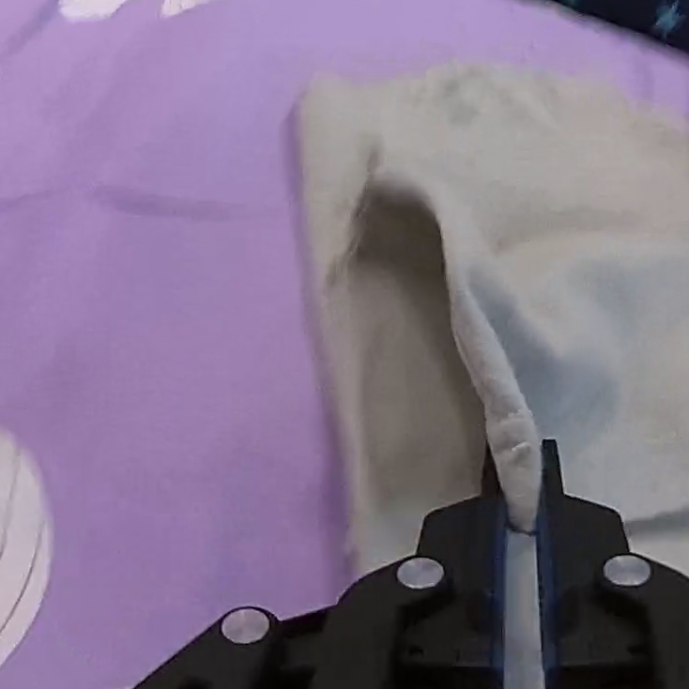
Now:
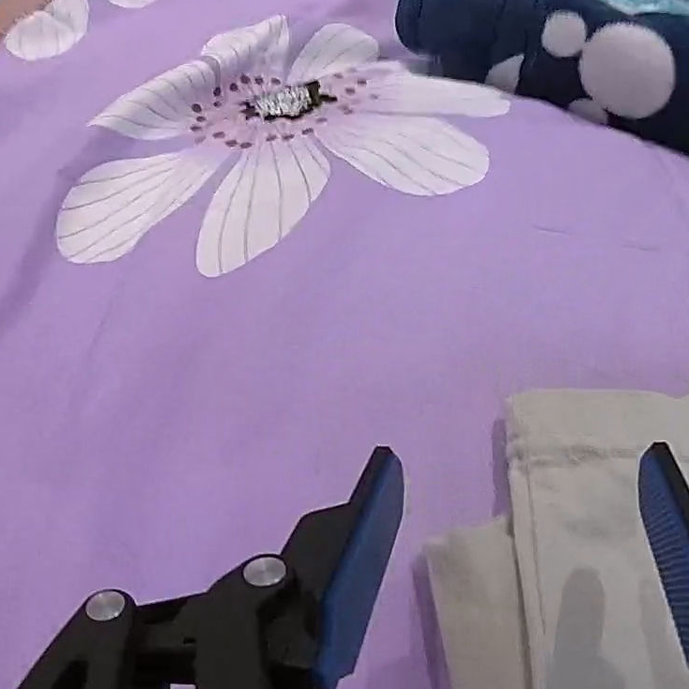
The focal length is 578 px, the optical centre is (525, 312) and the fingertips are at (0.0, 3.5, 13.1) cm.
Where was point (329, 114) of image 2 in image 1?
out of view
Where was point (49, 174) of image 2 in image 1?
out of view
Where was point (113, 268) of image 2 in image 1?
[102, 17]
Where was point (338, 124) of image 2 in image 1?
out of view
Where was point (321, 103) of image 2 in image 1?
out of view
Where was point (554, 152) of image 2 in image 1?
out of view
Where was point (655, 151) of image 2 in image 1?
out of view
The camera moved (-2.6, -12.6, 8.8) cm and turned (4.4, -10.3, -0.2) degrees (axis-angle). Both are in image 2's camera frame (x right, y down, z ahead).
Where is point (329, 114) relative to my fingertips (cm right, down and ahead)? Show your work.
In image 1: out of view, so can't triangulate
Depth by eye ≈ 27.1 cm
Right of the camera ≈ -10.0 cm
Down from the camera ≈ -10.1 cm
Offset = (right, down, depth) - fingertips = (-10.0, -10.1, 27.1) - (0.0, 3.5, 13.1) = (-10.0, -13.6, 14.0) cm
Would closing now pinch that exact spot? no
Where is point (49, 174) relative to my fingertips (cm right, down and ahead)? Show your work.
In image 1: out of view, so can't triangulate
Depth by eye ≈ 19.0 cm
Right of the camera ≈ -21.6 cm
Down from the camera ≈ -6.3 cm
Offset = (right, down, depth) - fingertips = (-21.6, -6.3, 19.0) - (0.0, 3.5, 13.1) = (-21.6, -9.8, 5.9) cm
Would closing now pinch that exact spot? no
